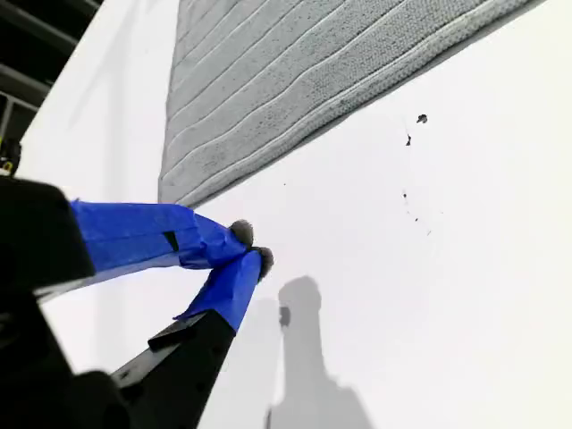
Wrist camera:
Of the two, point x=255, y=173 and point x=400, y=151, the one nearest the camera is point x=400, y=151.
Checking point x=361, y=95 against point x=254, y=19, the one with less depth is point x=361, y=95.
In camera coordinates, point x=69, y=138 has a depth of 53.9 cm.
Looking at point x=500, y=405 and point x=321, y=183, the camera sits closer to point x=500, y=405.
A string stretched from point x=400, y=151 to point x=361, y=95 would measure 3.4 cm.
